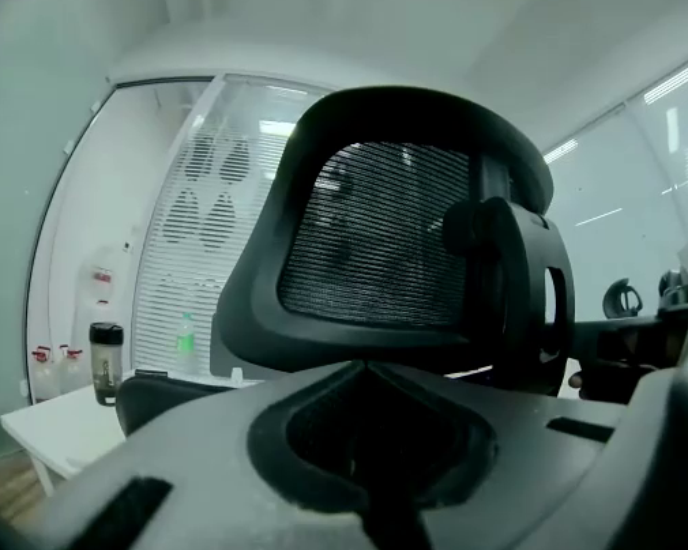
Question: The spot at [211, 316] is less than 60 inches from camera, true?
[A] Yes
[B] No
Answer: A

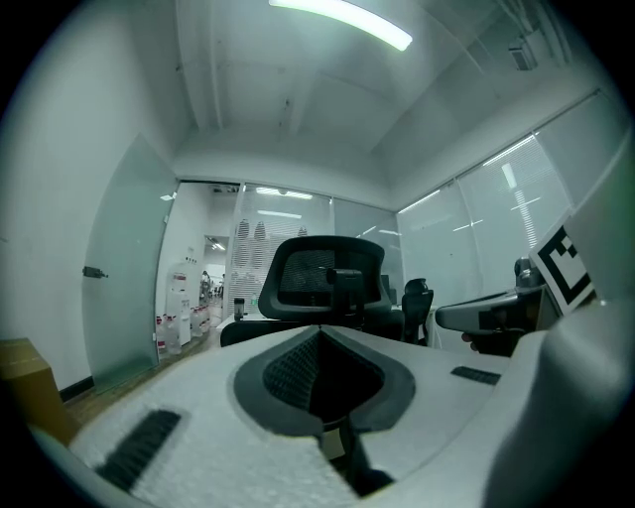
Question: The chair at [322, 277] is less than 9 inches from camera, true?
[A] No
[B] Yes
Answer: A

